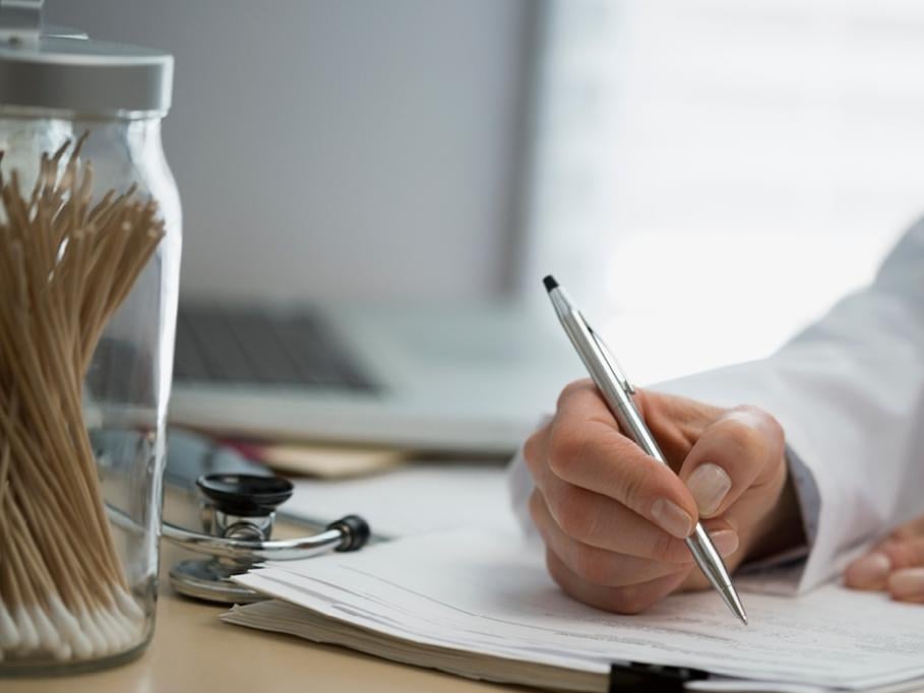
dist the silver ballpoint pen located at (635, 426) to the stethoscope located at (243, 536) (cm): 15
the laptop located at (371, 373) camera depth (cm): 122
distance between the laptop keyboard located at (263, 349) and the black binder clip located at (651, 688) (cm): 62
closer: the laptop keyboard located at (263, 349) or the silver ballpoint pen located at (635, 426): silver ballpoint pen
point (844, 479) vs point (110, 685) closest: point (110, 685)
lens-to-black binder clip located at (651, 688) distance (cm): 69
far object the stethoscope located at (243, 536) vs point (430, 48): point (430, 48)
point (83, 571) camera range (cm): 66
